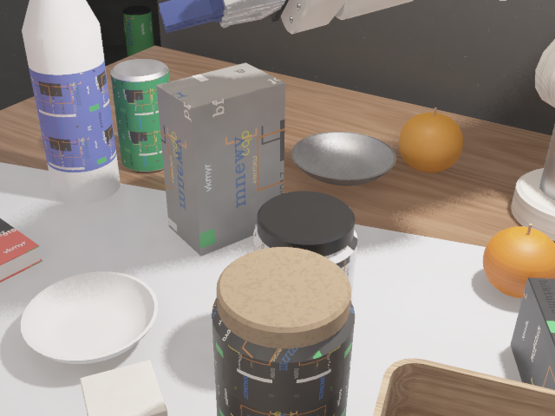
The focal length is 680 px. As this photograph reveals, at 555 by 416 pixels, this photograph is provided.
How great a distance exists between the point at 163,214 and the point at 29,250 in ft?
0.486

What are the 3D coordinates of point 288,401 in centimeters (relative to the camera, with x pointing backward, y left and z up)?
(-37.1, -0.6, -10.6)

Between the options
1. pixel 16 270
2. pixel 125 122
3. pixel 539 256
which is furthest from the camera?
pixel 125 122

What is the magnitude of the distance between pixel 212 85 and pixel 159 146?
192 mm

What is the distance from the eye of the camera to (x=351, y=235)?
49.4 cm

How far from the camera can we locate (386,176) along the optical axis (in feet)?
2.643

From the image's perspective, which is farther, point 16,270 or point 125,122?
point 125,122

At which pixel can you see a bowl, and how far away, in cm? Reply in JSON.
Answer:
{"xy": [343, 158], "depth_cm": 83.5}

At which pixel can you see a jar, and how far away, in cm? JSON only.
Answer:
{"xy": [283, 335], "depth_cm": 35.0}

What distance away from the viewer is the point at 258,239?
50.3 centimetres

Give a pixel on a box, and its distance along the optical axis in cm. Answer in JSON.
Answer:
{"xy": [221, 152], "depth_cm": 61.8}

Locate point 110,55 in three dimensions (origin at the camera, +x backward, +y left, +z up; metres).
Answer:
(-1.655, 0.412, 0.377)

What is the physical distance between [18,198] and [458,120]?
583 mm

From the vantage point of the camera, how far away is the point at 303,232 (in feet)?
1.582

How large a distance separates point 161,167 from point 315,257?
441mm

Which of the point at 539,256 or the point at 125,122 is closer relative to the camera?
the point at 539,256

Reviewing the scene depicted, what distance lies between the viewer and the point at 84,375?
0.524 metres

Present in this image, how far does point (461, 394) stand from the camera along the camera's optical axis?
0.423 metres

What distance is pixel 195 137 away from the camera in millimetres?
592

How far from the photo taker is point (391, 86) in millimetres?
1028
